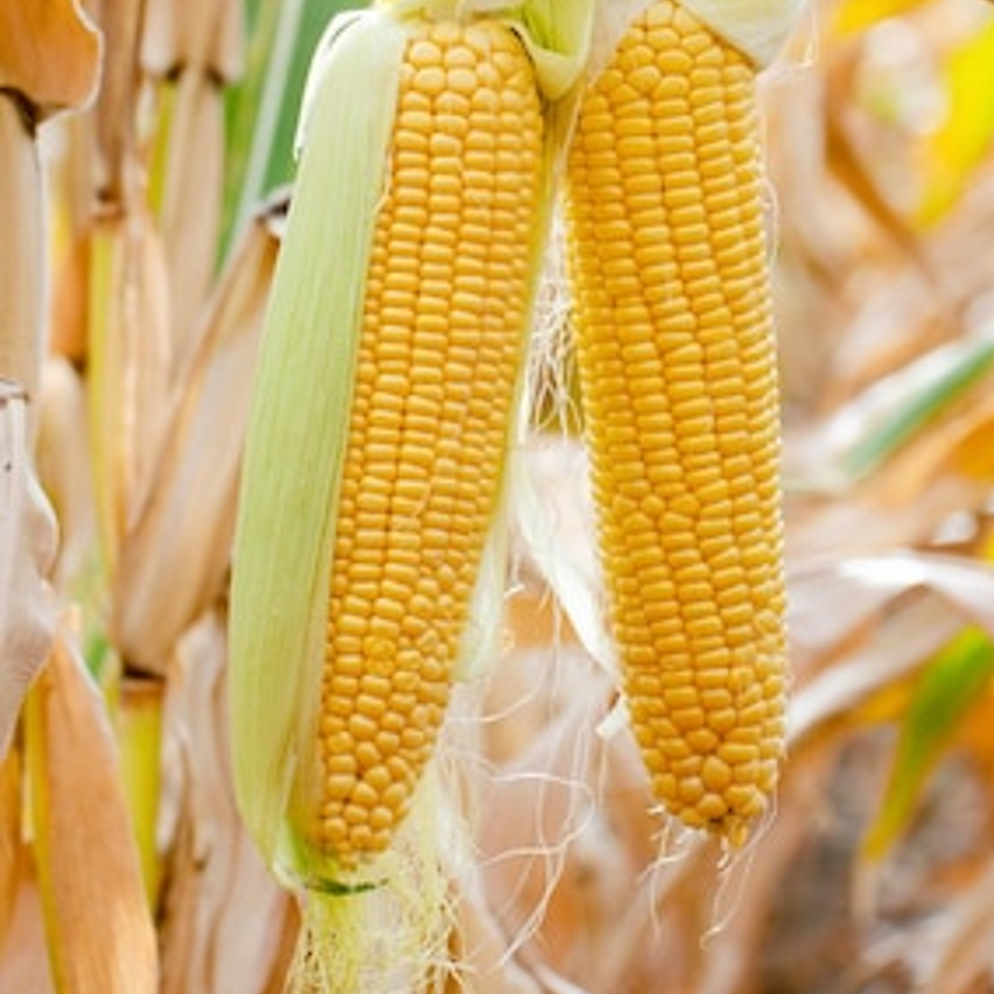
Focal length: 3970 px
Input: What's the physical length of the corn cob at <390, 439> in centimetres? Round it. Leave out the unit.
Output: 19
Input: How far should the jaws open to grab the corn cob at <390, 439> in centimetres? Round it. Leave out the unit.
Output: 5
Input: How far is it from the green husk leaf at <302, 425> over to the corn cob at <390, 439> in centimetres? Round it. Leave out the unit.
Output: 2
